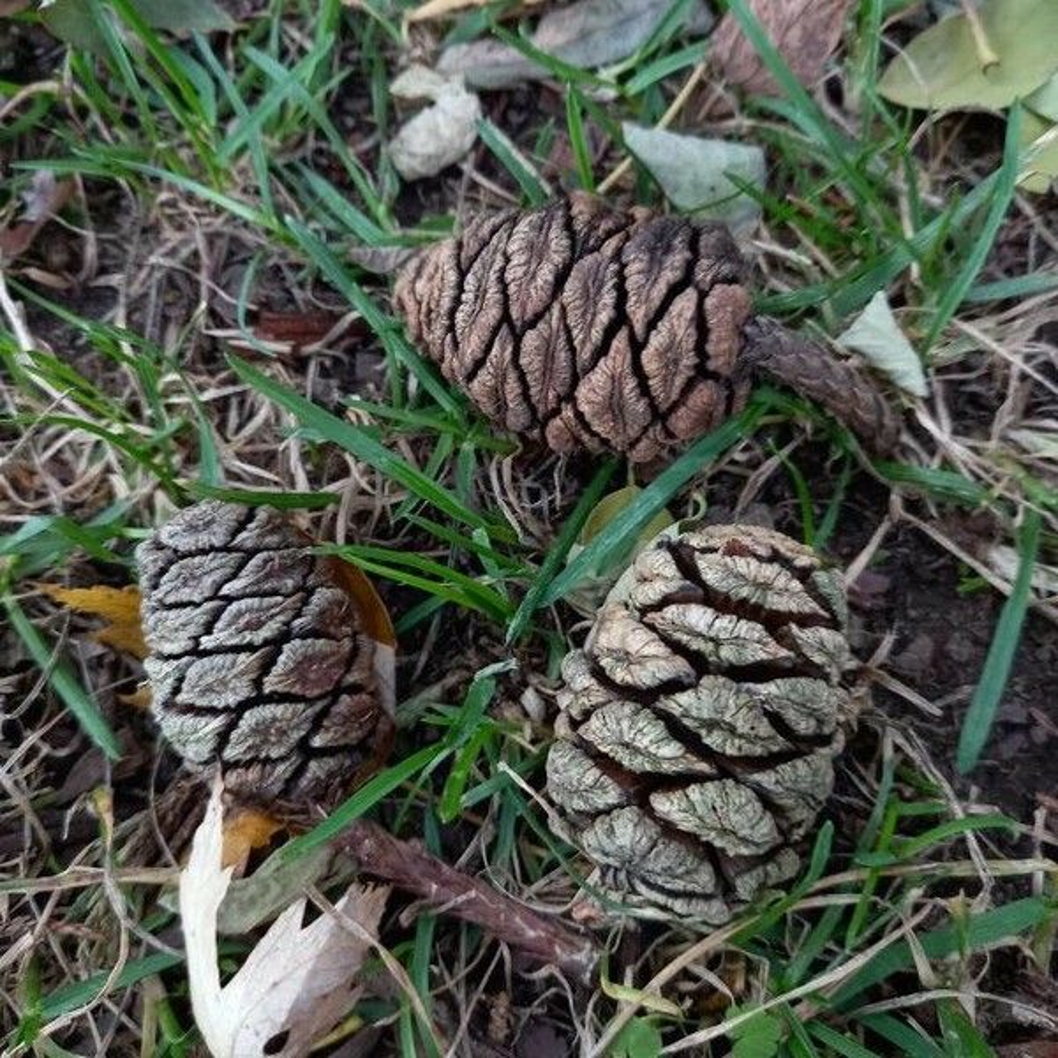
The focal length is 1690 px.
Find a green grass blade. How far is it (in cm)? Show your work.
Pixel: (357, 443)
Edges: (228, 360), (487, 528)
Size in the image = sqrt((487 - 228)^2 + (528 - 360)^2) = 309 px
True size ≈ 5.0 cm
Distance = focal length * true size / size in the image = 1690 * 5.0 / 309 = 27.3 cm
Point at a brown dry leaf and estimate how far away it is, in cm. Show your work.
Pixel: (275, 967)
Edges: (191, 850), (321, 1034)
Size in the image = sqrt((321 - 191)^2 + (1034 - 850)^2) = 225 px
True size ≈ 3.4 cm
Distance = focal length * true size / size in the image = 1690 * 3.4 / 225 = 25.5 cm
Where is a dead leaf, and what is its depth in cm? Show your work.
Pixel: (374, 630)
Edges: (351, 563), (395, 713)
Size in the image = sqrt((395 - 351)^2 + (713 - 563)^2) = 156 px
True size ≈ 2.5 cm
Distance = focal length * true size / size in the image = 1690 * 2.5 / 156 = 27.1 cm
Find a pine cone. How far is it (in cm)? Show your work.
Pixel: (610, 330)
Edges: (399, 281), (896, 418)
Size in the image = sqrt((896 - 399)^2 + (418 - 281)^2) = 516 px
True size ≈ 7.9 cm
Distance = focal length * true size / size in the image = 1690 * 7.9 / 516 = 25.9 cm
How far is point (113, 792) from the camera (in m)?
0.281
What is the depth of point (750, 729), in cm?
23.9
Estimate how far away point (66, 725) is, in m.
0.285
